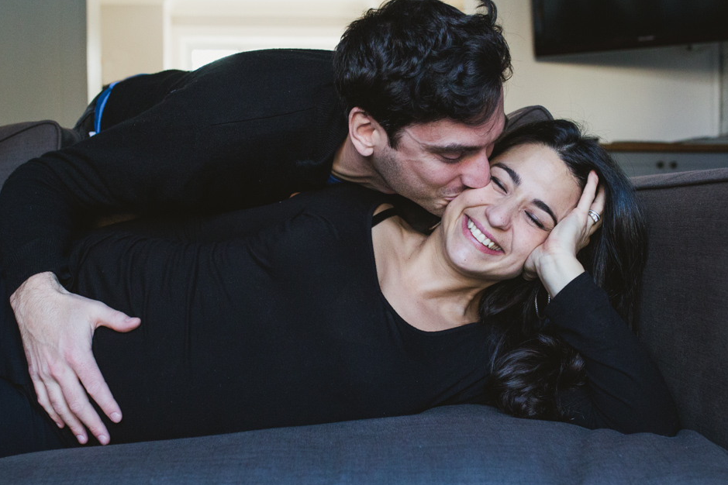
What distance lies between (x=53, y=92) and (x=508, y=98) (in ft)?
9.07

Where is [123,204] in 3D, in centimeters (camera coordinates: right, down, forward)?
(-47, -8, 127)

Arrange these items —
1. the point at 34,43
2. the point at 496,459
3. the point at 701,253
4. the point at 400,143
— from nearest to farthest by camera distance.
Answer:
the point at 496,459, the point at 701,253, the point at 400,143, the point at 34,43

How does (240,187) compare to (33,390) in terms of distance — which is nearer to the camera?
(33,390)

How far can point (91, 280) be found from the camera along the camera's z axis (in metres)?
1.19

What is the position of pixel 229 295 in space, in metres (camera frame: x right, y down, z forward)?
(-0.23, 0.09, 1.13)

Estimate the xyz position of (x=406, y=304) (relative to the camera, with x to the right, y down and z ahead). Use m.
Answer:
(0.08, 0.11, 1.21)

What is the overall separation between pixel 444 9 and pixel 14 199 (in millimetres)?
868

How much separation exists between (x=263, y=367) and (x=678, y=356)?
0.66 m

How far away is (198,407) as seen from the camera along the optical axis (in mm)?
1039

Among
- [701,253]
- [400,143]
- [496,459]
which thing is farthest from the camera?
[400,143]

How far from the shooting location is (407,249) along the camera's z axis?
52.5 inches

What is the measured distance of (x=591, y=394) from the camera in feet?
3.69

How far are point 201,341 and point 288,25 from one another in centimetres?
735

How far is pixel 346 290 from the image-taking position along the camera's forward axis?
114cm

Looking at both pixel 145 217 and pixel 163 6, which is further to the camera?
pixel 163 6

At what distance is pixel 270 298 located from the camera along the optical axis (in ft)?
3.71

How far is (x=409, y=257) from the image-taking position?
1309 mm

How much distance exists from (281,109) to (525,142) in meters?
0.48

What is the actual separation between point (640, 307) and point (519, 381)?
0.86ft

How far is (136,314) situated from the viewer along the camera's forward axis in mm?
1128

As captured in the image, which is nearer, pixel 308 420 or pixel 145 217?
pixel 308 420

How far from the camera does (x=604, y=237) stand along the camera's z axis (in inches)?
48.2
